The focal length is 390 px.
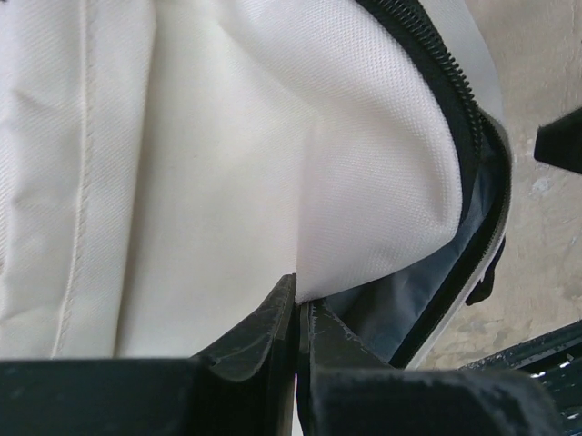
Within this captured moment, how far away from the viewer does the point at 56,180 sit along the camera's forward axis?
134mm

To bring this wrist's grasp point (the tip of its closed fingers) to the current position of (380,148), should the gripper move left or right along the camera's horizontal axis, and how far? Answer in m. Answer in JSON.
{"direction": "right", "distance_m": 0.021}

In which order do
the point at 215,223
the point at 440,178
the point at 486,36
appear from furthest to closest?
the point at 486,36 > the point at 215,223 > the point at 440,178

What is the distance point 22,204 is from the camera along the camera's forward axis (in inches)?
5.24

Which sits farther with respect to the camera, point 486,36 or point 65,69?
point 486,36

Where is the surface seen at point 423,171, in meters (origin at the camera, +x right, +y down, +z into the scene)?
(0.036, -0.013, 0.103)

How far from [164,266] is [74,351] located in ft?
0.149

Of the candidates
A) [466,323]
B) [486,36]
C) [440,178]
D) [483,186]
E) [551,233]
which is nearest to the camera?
[440,178]

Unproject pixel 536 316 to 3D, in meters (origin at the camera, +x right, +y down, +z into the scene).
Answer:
(0.168, 0.067, 0.254)

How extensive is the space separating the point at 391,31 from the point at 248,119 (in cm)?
7.2

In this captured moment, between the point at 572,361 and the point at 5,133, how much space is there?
0.341 metres

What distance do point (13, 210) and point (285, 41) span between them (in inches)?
4.06

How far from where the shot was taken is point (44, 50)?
12.2 cm

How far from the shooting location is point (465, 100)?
9.8 centimetres

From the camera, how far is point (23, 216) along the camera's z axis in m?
0.134

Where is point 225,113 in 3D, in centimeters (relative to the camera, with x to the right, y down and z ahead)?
(-2.5, -4.1, 15.7)

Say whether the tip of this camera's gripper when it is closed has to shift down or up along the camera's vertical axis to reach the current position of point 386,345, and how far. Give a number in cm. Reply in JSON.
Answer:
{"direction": "down", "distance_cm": 2.9}

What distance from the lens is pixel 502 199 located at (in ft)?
0.490

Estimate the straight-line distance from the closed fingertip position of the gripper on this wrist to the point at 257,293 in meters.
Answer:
0.038

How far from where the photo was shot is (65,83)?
4.98 inches

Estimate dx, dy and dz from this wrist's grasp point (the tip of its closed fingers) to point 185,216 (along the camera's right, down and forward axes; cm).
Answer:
(-4.8, -2.6, 1.8)

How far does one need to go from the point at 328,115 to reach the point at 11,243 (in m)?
0.113

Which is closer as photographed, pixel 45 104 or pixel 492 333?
pixel 45 104

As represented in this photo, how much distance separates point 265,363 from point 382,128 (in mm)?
70

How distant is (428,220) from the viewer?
0.347 ft

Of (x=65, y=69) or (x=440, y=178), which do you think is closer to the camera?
(x=440, y=178)

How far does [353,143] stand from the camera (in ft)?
0.387
